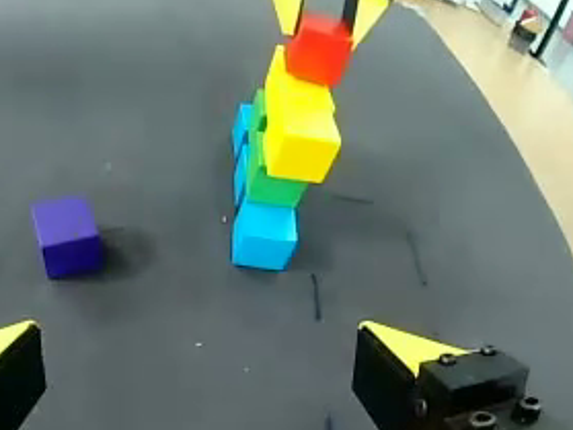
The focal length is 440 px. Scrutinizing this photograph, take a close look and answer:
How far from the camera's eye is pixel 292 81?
23.5 centimetres

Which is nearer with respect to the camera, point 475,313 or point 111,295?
point 111,295

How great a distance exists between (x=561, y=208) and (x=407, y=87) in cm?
200.0

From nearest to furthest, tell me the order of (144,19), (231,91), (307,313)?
(307,313) < (231,91) < (144,19)

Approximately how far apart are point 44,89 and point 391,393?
0.335 meters

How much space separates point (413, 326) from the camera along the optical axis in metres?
0.262

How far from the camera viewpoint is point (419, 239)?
0.316 m

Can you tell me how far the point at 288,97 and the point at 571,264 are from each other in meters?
0.333

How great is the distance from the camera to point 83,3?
0.415 meters

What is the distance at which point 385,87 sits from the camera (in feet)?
1.524

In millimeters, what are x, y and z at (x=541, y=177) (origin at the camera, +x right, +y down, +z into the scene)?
(1419, -168, 2100)

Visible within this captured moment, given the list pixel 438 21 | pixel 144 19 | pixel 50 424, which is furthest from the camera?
pixel 438 21

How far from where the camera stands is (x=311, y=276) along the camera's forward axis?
26.4 cm

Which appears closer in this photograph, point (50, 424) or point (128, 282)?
point (50, 424)

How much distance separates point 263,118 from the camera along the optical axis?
254 mm

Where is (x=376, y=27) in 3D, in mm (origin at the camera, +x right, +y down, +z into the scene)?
(141, -270, 591)

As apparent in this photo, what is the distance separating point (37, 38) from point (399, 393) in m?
0.427

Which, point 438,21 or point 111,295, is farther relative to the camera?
point 438,21

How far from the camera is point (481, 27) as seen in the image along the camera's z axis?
3701 millimetres

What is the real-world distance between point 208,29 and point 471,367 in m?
0.447

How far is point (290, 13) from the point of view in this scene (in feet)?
0.723

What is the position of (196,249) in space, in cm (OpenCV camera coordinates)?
(-5.3, 2.1, 25.1)

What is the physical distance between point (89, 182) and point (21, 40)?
0.210 meters
